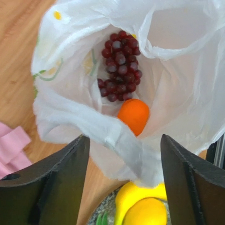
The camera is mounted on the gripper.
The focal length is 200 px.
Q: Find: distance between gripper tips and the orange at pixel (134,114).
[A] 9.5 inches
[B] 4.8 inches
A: A
